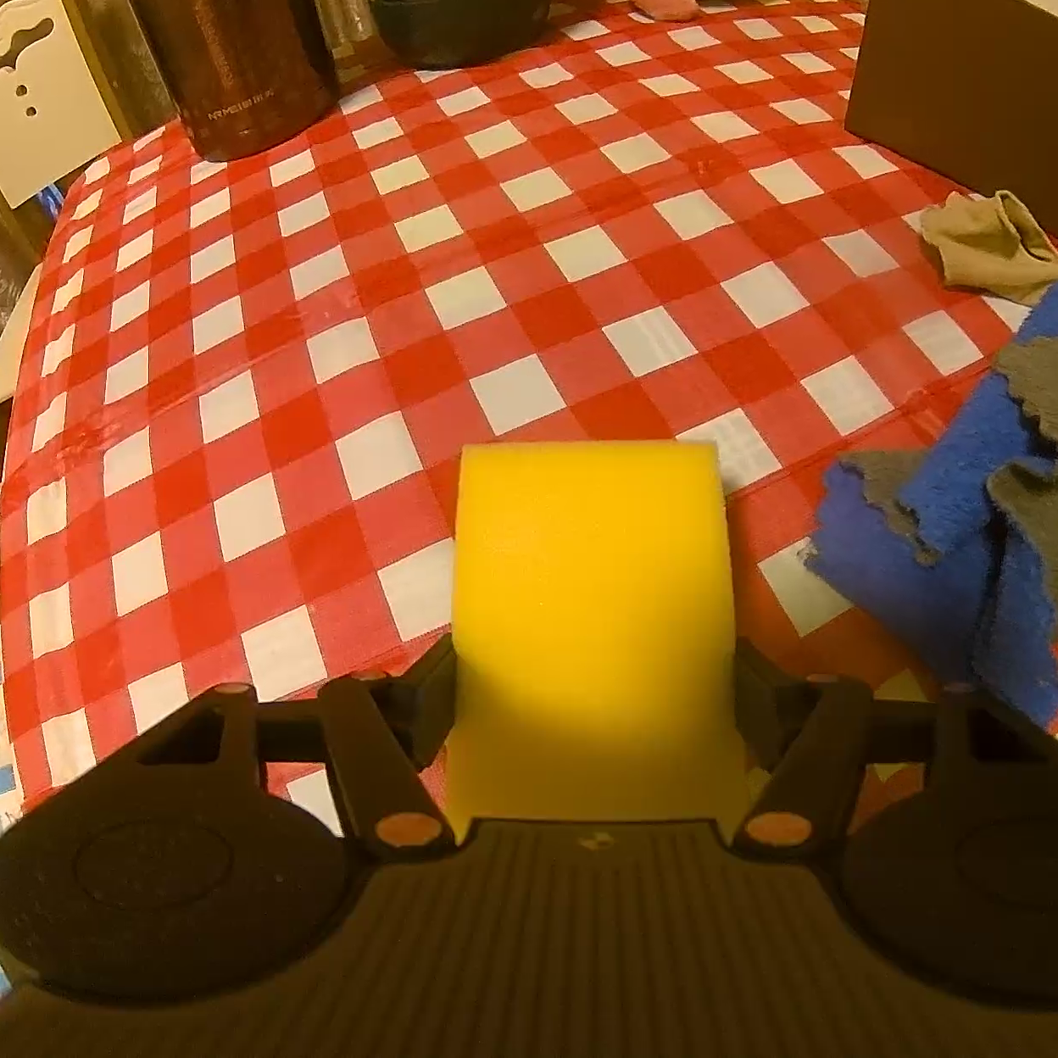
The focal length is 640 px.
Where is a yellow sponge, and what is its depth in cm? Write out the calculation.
Position in the image: (593, 577)
Endpoints: (454, 641), (734, 637)
Apparent size = sqrt((734 - 454)^2 + (641 - 637)^2) = 280 px
Real size ≈ 6.3 cm
Distance from the camera = focal length * real size / apparent size = 640 * 6.3 / 280 = 14.4 cm
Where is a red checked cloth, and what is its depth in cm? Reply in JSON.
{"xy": [630, 225], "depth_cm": 25.9}
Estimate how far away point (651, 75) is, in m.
0.316
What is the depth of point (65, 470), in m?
0.216
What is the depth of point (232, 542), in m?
0.200
